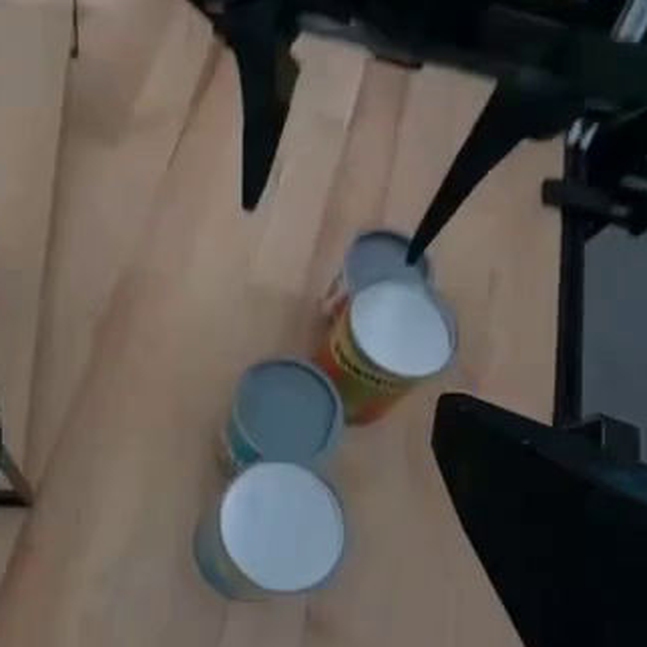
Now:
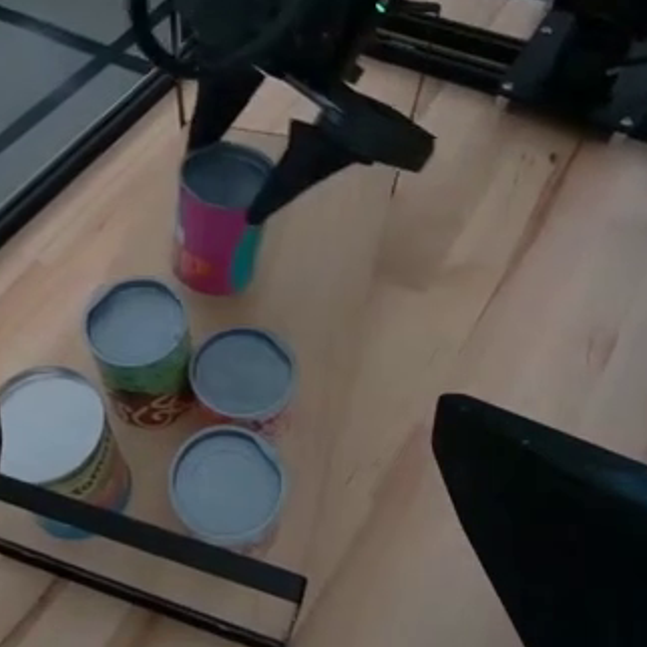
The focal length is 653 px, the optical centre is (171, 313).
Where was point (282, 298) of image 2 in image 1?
out of view
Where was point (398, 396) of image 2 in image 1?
[105, 247]
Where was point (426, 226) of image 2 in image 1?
[113, 80]
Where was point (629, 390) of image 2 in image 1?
[296, 204]
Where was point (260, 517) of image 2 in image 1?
out of view
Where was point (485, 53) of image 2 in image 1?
out of view
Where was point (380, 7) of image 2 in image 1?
moved
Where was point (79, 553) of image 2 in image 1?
out of view
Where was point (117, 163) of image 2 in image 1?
out of view
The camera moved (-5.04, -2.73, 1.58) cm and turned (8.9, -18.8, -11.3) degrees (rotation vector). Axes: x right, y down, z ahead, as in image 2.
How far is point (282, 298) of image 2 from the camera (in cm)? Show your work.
Same point in image 1: out of view, so can't triangulate
Estimated depth ≈ 48.5 cm
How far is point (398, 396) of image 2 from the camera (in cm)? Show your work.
Same point in image 1: (105, 247)
Lens distortion: small
Without the rotation = (105, 247) rotated by (-8.9, 18.8, 11.3) degrees = (325, 358)
Shift in x = 325 - 398 = -73 px
Pixels from centre = 325 - 171 = 154 px
Depth = (focal length * move right - pixels from centre * move ahead) / shift = (653 * (-5.04) - 154 * 1.58) / (-73) = (-3291.12 - 243.32) / (-73) = -3534.44 / (-73) = 48.4 cm
